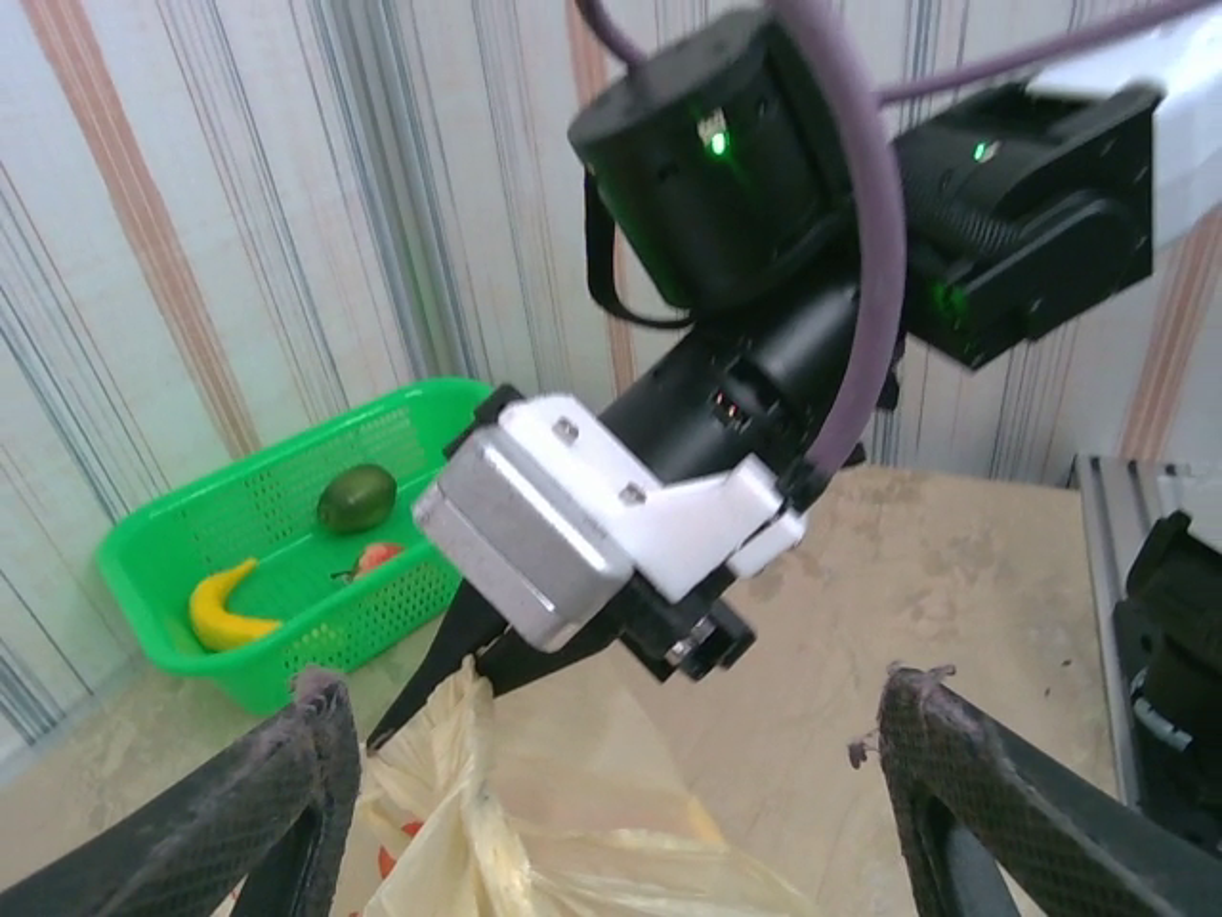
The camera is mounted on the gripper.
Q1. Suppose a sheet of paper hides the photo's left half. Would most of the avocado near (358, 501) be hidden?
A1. Yes.

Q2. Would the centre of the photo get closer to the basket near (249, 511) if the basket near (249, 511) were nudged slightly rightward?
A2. Yes.

